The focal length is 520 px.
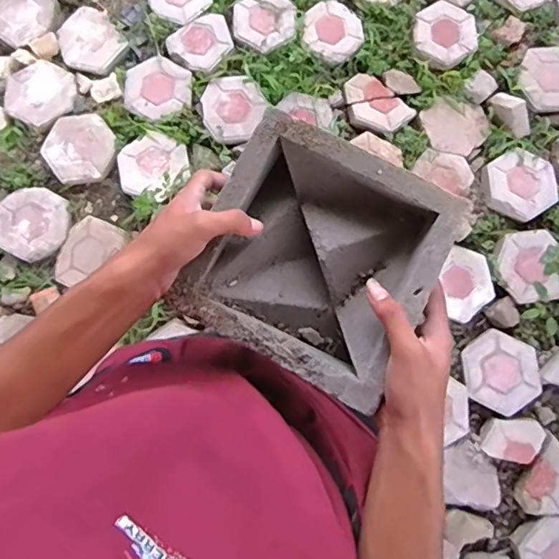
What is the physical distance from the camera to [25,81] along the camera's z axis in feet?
4.80

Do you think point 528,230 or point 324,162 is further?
point 528,230

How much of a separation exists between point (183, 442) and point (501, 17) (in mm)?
1662

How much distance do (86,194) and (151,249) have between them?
46.65 inches

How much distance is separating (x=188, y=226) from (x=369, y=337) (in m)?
0.18

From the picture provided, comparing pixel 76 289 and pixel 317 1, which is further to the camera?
pixel 317 1

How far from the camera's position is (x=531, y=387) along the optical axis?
1.46 meters

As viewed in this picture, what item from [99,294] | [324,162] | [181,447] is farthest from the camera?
[324,162]

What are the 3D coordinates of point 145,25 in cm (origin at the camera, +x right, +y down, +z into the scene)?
(-41.9, -79.0, 150.2)

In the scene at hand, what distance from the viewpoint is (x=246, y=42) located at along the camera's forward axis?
1.51m

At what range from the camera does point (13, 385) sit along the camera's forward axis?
422mm

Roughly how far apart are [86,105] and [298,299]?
1287 millimetres

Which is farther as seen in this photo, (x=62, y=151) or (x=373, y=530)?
(x=62, y=151)

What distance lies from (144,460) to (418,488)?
0.23 meters

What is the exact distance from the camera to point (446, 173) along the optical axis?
1.50 metres

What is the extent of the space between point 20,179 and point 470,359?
1.36 meters

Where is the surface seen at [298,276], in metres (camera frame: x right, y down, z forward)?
(0.018, -0.006, 0.503)

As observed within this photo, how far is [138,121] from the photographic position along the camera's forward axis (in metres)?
1.48

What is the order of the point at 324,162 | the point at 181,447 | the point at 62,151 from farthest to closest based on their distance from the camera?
the point at 62,151 → the point at 324,162 → the point at 181,447

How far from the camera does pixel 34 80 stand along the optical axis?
147.1 cm

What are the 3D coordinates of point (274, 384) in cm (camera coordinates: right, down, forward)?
(-0.5, 9.9, 55.0)

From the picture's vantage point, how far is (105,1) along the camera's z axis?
4.977 ft

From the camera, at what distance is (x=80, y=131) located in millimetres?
1471
